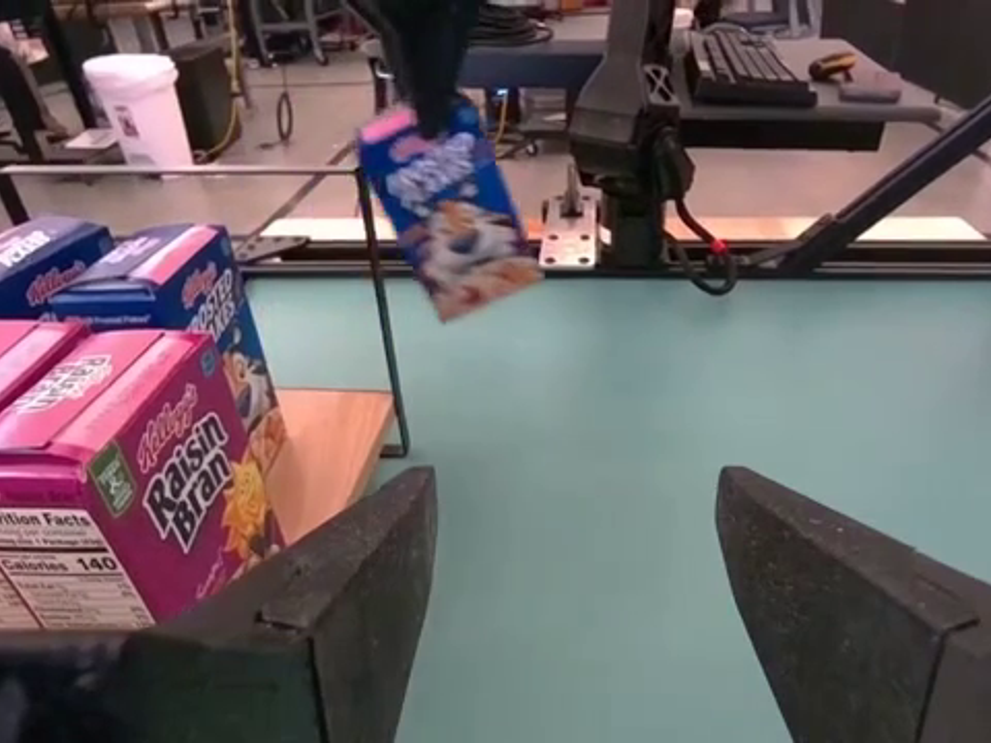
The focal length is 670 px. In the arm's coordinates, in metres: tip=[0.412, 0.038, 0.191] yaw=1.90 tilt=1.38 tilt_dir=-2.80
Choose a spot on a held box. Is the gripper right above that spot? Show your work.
Held box: at (446, 203)
Where the gripper would land: below the image
Gap right in the image ≈ -0.053 m
Gap up in the image ≈ 0.293 m
Image right, in the arm's axes = (cos(yaw), sin(yaw)) = (cos(1.90), sin(1.90)) = (-0.323, 0.946)
Image up, in the arm's axes = (-sin(yaw), cos(yaw)) = (-0.946, -0.323)
Move = gap right × image right + gap up × image up = -0.053 × (-0.323, 0.946) + 0.293 × (-0.946, -0.323) = (-0.260, -0.145) m
Goal = tip + move = (0.412, 0.038) + (-0.260, -0.145) = (0.152, -0.107) m
Length of the move = √((-0.260)² + (-0.145)²) = 0.298 m
Lined up (within 0.02 m)? 0.298 ≥ 0.02, so no
